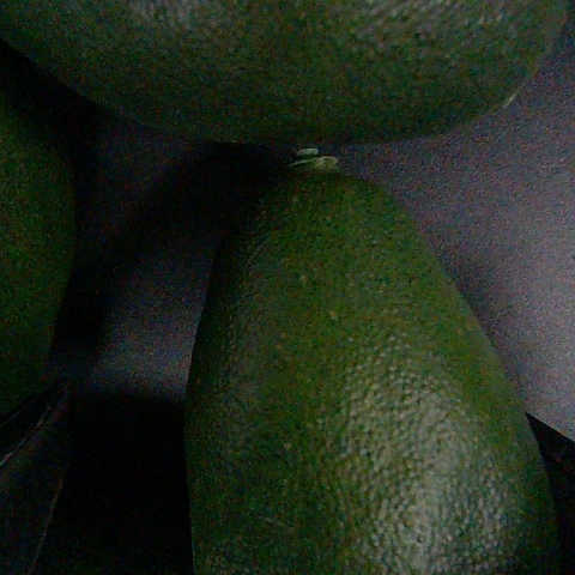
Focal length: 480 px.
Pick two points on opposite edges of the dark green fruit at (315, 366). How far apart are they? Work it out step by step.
Physical size ≈ 4.7 cm
Endpoints: (192, 366), (501, 366)
Size in pixels = 501 - 192 = 309 px
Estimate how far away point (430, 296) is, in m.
0.068
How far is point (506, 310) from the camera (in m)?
0.098
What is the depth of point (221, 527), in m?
0.065
